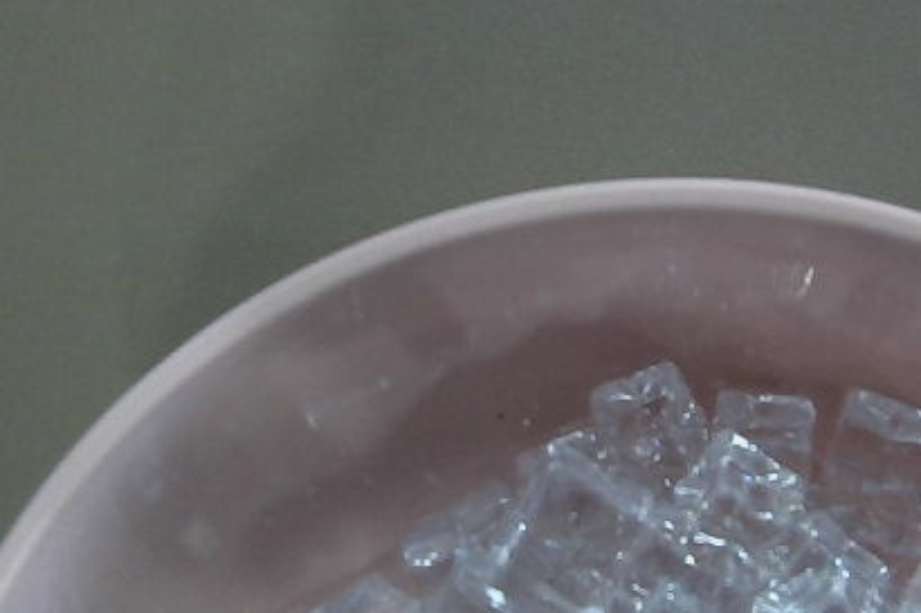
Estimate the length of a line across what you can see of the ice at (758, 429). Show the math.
Physical size ≈ 1.8 cm
Edges: (712, 425), (811, 435)
Size in the image = √((811 - 712)² + (435 - 425)²) = 100 px
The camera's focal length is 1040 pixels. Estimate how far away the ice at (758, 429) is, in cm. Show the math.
Distance from the camera = focal length · physical size / size in the image = 1040 · 1.8 / 100 = 18.7 cm
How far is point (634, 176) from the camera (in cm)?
22.3
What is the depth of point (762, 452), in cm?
18.9
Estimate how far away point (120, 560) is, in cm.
14.8
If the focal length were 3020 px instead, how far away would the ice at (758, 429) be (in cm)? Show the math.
Distance from the camera = focal length · physical size / size in the image = 3020 · 1.8 / 100 = 54.4 cm
